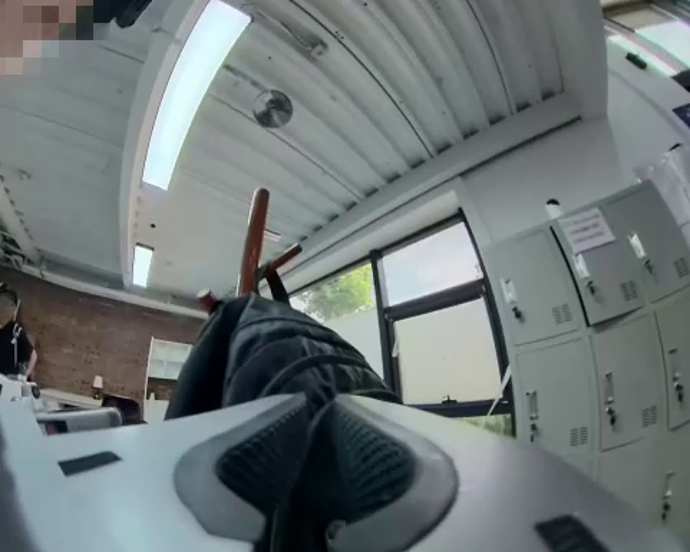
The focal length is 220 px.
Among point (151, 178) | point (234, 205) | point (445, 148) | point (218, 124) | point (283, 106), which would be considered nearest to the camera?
point (283, 106)

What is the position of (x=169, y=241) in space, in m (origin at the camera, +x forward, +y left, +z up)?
(2.218, 2.178, 0.466)

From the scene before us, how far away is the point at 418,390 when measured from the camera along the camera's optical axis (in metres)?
1.581

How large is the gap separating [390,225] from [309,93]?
1238 millimetres

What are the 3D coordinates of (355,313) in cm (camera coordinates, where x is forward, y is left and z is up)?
(228.9, -11.0, -39.8)

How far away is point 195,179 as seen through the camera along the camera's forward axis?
1573 mm

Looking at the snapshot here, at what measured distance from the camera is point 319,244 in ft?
7.678

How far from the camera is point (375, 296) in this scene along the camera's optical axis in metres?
2.184

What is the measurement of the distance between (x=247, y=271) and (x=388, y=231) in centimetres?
183.8

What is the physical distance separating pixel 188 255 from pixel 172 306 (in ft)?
5.138

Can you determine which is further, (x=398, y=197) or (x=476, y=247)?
(x=398, y=197)

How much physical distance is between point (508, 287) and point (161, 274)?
420.3 cm

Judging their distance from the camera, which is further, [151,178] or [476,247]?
[476,247]

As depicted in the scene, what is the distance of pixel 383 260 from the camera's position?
7.358 ft

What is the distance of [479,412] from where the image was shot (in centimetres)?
123.0

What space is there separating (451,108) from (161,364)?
516.7 cm

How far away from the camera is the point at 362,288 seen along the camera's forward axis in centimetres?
232.4

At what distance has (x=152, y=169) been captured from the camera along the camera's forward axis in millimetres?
1020

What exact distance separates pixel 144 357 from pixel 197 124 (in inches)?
158.84

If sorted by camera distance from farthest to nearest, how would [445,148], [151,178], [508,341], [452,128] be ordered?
[445,148], [452,128], [151,178], [508,341]

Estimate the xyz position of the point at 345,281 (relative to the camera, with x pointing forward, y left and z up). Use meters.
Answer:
(2.526, -0.001, -0.067)

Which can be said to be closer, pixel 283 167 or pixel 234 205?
pixel 283 167

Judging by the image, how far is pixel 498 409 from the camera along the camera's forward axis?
1155 mm
